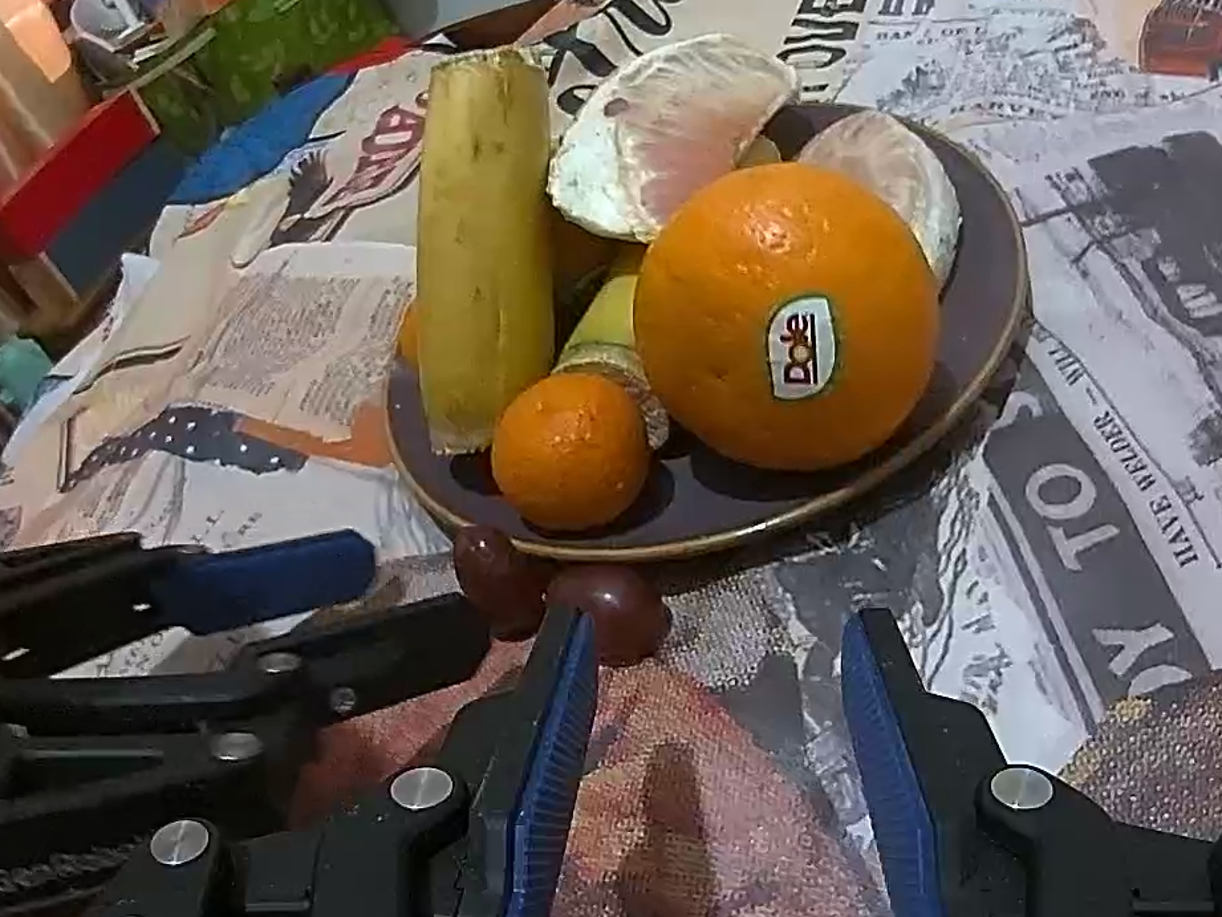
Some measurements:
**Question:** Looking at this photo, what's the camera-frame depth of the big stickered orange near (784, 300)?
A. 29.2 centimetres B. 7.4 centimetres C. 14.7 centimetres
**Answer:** C.

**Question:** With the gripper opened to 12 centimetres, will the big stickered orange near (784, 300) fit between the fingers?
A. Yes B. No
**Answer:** A.

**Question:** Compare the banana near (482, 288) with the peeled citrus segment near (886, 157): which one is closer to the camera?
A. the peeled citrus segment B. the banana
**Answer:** B.

